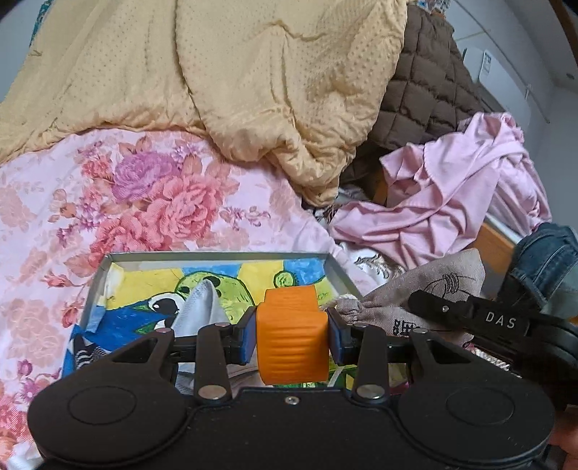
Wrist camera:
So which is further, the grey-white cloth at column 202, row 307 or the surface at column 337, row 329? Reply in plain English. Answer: I think the grey-white cloth at column 202, row 307.
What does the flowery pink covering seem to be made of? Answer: It seems to be made of soft woven fabric.
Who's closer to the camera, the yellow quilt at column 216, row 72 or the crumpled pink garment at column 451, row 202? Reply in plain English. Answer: The crumpled pink garment is nearer the lens.
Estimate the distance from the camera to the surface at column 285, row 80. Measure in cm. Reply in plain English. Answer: Close to 65.6 cm.
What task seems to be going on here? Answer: Picking up or placing an object
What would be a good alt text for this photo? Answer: A black robot gripper in front of a colourful tray on a bed with floral fabric and rumpled covers.
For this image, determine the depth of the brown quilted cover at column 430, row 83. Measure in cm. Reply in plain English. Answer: Looks like 51.9 cm.
